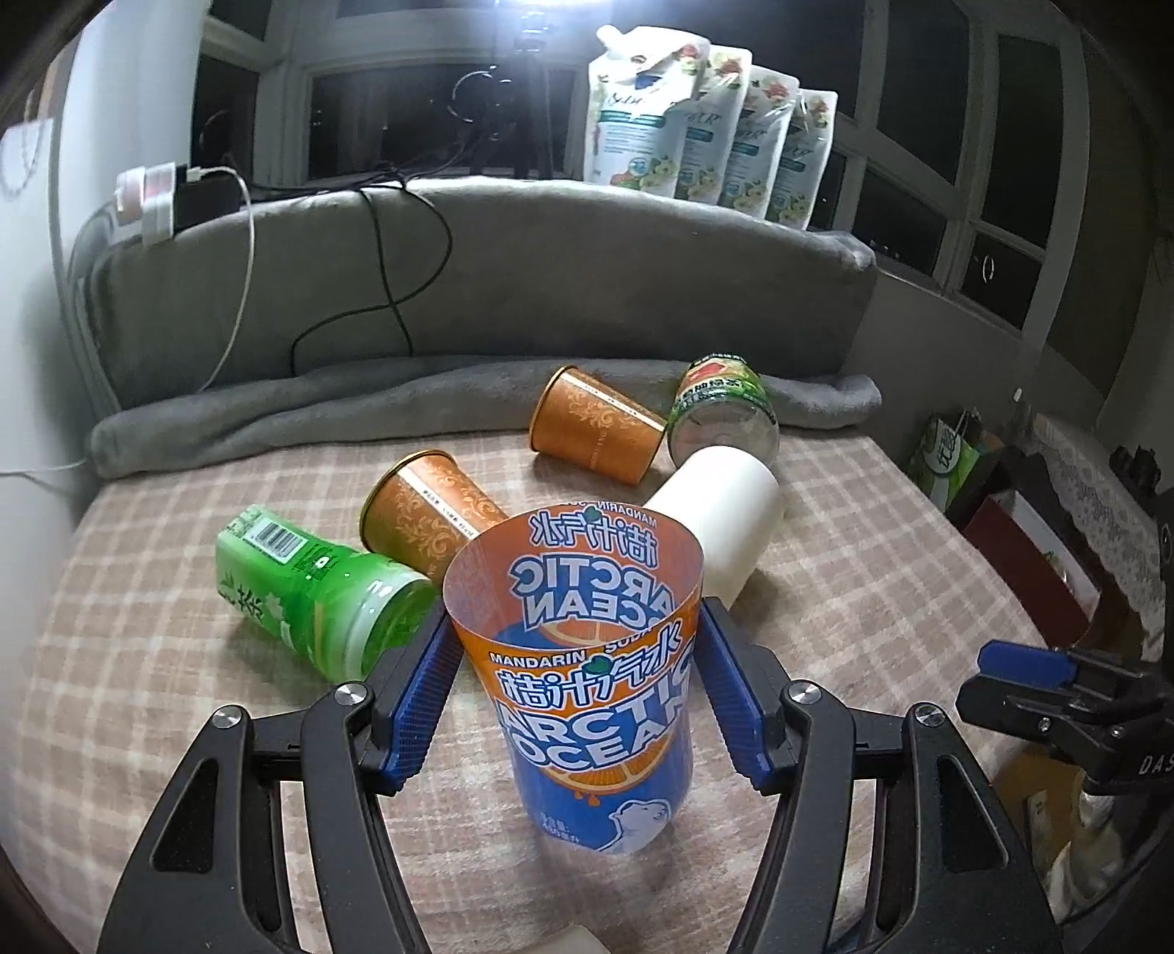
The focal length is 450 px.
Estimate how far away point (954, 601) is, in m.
0.264
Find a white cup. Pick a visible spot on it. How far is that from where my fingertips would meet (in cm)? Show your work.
Where the fingertips would meet: at (578, 606), depth ≈ 13.1 cm
White cup: at (723, 492), depth ≈ 22.9 cm
Forward = object depth - fingertip depth = 22.9 - 13.1 = 9.8 cm
Right of the fingertips ≈ 7.6 cm
Down from the fingertips ≈ -3.3 cm
Distance = sqrt(forward^2 + right^2 + down^2) = sqrt(9.8^2 + 7.6^2 + (-3.3)^2) = 12.8 cm
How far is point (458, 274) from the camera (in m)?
0.318
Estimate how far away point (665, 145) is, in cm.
37.0
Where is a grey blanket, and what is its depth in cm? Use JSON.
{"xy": [625, 282], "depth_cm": 35.7}
